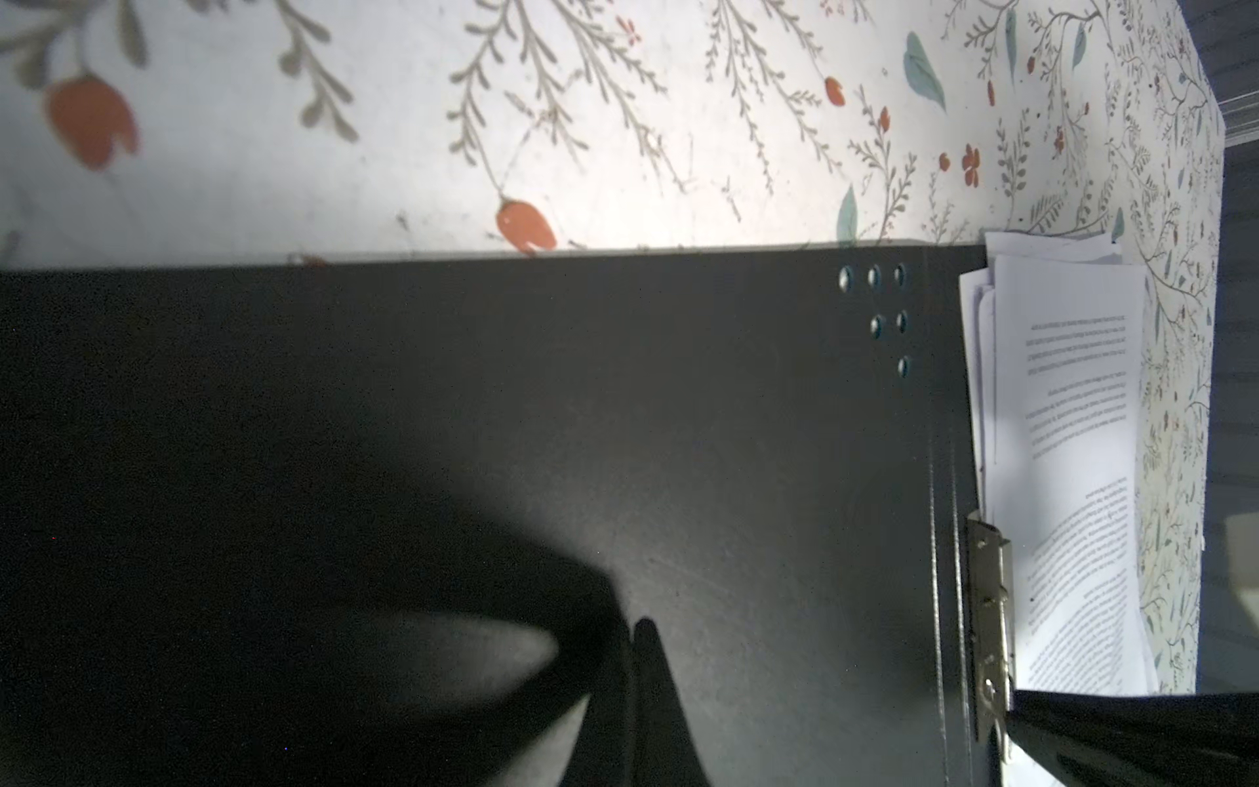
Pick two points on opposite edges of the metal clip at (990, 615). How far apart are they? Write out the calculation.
True size ~ 8.5 cm
Edges: (989, 524), (993, 728)
Size in pixels = sqrt((993 - 989)**2 + (728 - 524)**2) = 204 px
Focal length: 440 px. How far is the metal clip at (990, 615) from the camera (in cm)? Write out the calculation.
Depth = focal length * true size / size in pixels = 440 * 8.5 / 204 = 18.3 cm
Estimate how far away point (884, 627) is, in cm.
15.4
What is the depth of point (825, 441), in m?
0.134
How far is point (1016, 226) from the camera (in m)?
0.208
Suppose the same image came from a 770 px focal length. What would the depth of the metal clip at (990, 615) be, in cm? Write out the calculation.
Depth = focal length * true size / size in pixels = 770 * 8.5 / 204 = 32.1 cm
